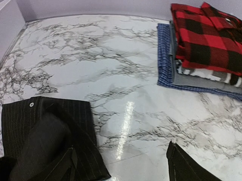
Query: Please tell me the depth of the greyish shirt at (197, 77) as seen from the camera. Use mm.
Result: Around 234 mm
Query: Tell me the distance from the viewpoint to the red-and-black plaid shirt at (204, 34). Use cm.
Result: Around 19.5 cm
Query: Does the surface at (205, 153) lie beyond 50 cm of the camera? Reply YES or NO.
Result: NO
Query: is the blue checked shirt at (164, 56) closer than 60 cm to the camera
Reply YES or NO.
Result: YES
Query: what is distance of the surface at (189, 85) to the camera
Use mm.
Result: Around 253 mm
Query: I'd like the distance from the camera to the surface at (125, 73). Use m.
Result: Around 0.302 m
